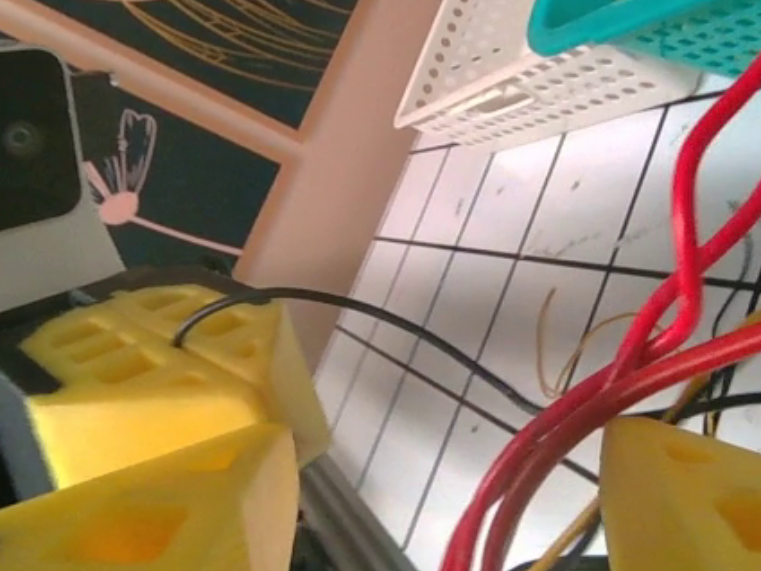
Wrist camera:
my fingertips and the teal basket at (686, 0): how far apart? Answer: 18.9 centimetres
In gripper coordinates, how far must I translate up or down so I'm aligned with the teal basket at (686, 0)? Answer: up: 2.6 centimetres
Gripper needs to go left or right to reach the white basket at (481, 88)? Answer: right
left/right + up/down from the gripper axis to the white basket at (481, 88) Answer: right: 2.7 centimetres, down: 6.2 centimetres
